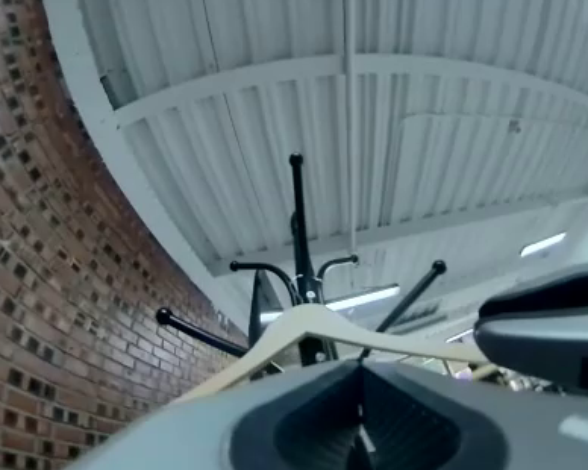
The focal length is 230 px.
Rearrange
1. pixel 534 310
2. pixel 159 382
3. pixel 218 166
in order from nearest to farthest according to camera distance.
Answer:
pixel 534 310 → pixel 159 382 → pixel 218 166

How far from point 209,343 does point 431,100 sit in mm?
1815

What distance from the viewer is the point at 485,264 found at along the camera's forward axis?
290.0cm

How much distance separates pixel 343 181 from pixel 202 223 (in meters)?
1.183

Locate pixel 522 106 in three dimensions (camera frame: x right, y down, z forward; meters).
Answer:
(1.856, -1.177, 1.212)

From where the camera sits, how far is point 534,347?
6.6 centimetres

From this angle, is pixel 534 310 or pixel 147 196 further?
pixel 147 196

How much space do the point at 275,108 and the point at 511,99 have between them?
187.3cm

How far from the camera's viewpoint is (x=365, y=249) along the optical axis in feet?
6.900

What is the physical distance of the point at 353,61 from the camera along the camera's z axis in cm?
98.8

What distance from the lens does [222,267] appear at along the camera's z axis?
2.145 m

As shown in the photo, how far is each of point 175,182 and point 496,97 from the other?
2508 mm

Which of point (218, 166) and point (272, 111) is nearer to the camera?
point (272, 111)

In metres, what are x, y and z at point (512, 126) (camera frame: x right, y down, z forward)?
(1.860, -1.032, 1.347)

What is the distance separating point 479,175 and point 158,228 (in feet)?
8.855

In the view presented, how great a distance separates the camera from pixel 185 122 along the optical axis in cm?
134.6

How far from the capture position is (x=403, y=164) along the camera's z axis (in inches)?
65.08

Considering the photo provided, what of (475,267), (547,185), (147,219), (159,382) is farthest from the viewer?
(475,267)

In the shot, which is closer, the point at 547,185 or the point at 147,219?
the point at 147,219

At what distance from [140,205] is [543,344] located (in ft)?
5.300

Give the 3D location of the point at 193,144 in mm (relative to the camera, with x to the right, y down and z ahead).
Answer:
(-666, -580, 1449)

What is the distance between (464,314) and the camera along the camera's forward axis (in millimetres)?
3843

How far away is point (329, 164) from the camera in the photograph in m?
1.643
